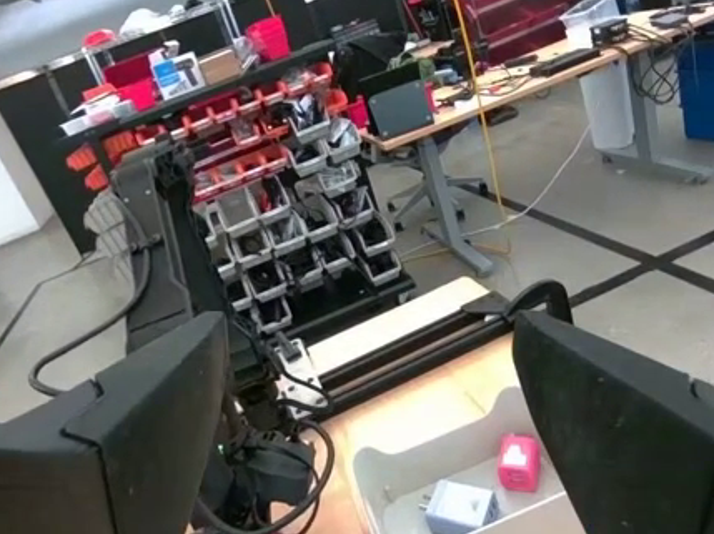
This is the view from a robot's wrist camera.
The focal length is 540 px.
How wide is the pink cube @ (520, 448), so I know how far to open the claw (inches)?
1.5 inches.

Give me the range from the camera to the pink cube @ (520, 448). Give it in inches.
20.8 inches.

